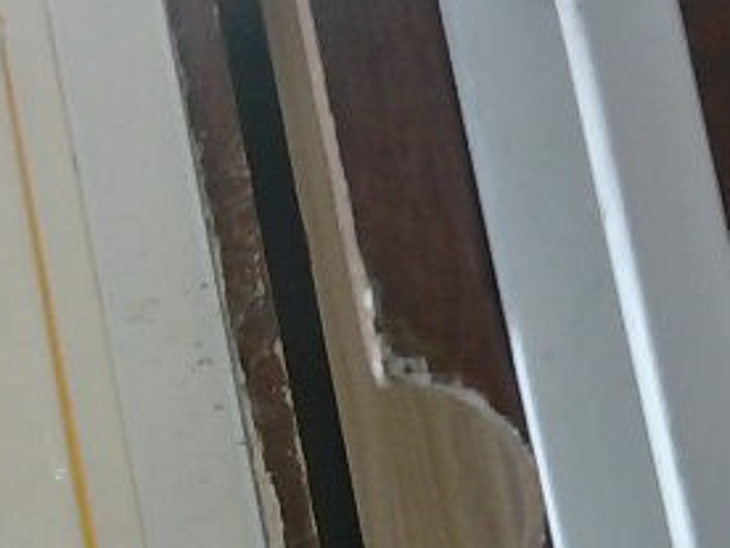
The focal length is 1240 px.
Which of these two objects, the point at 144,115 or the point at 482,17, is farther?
the point at 144,115

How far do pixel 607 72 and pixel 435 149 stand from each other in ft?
0.116

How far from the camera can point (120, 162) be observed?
1.097 feet

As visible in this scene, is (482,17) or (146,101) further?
(146,101)

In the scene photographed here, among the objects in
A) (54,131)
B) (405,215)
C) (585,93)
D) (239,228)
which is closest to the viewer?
(585,93)

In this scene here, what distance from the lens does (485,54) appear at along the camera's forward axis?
173 millimetres

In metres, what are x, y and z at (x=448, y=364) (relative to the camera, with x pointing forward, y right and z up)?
(0.182, 0.012, -0.013)

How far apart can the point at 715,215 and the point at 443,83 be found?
4.8 centimetres

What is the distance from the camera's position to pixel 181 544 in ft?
1.102

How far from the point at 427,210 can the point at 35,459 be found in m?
0.183

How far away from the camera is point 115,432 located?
33.3 cm

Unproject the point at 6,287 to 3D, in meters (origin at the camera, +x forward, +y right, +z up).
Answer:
(0.328, -0.091, -0.003)

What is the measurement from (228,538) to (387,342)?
0.171 meters

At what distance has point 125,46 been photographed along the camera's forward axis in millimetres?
335

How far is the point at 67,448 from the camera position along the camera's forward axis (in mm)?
330

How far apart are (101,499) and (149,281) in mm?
58

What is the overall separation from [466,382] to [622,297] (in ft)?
0.113

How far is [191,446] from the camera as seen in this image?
336mm

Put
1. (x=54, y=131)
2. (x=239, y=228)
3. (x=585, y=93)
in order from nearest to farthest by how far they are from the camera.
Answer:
1. (x=585, y=93)
2. (x=239, y=228)
3. (x=54, y=131)

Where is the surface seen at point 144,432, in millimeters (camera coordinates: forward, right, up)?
(334, -57, -42)

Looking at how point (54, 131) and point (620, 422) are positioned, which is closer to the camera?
point (620, 422)

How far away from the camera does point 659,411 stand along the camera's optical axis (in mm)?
152

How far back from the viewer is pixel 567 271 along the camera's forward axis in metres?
0.169
